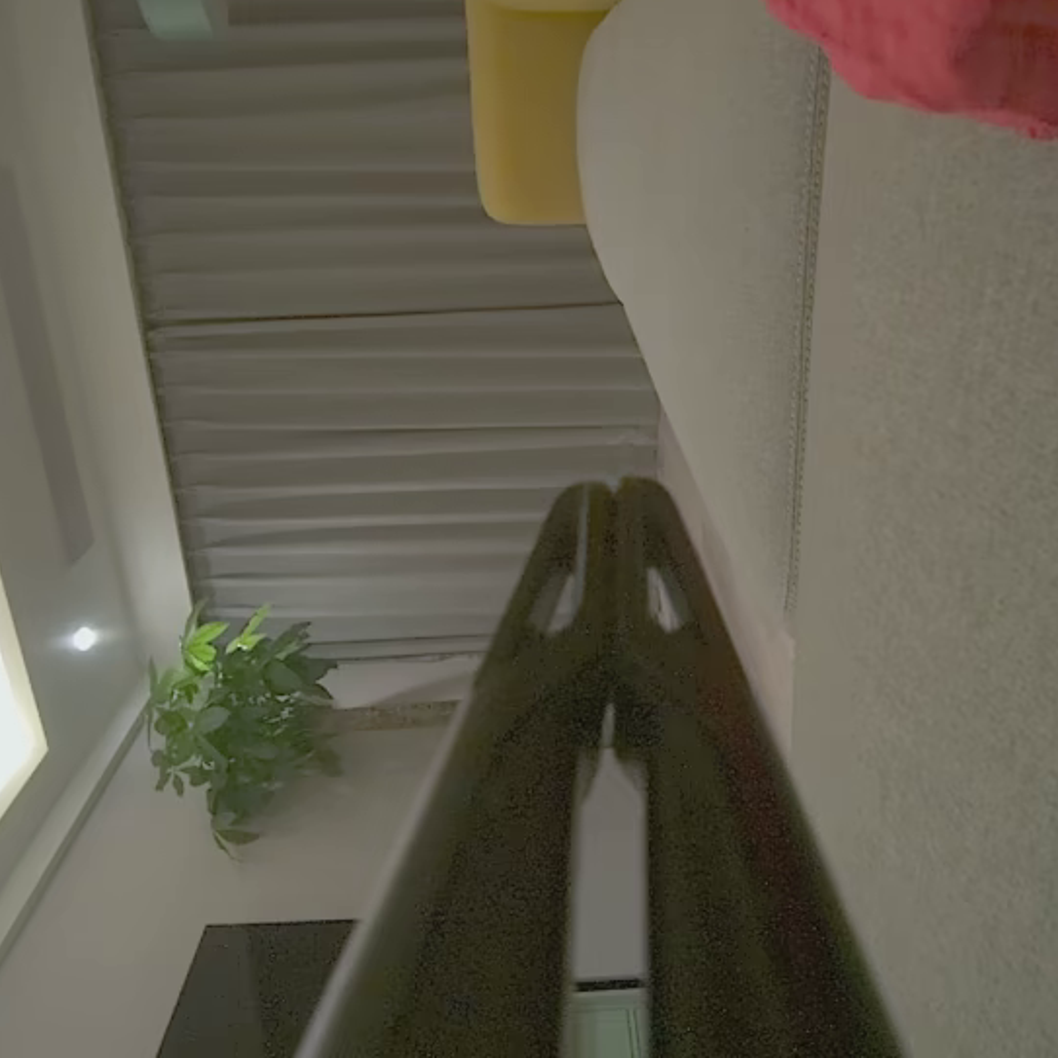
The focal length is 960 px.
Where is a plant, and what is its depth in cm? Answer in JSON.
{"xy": [242, 700], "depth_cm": 355.6}
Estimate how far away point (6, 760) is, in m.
3.123
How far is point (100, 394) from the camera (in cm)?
377.4
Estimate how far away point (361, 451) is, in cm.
402.6
